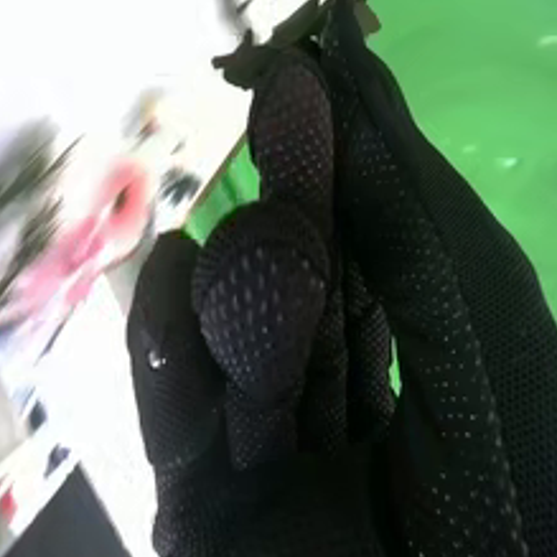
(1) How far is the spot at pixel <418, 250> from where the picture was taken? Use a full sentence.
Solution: The spot at pixel <418, 250> is at a depth of 6.2cm.
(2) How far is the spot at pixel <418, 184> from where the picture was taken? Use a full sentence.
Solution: The spot at pixel <418, 184> is at a depth of 6.4cm.
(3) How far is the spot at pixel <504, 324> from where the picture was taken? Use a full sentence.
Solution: The spot at pixel <504, 324> is at a depth of 5.7cm.
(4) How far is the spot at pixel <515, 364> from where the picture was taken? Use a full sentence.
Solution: The spot at pixel <515, 364> is at a depth of 5.6cm.
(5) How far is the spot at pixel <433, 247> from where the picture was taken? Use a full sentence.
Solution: The spot at pixel <433, 247> is at a depth of 6.0cm.
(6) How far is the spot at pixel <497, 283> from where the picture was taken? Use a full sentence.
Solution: The spot at pixel <497, 283> is at a depth of 5.9cm.
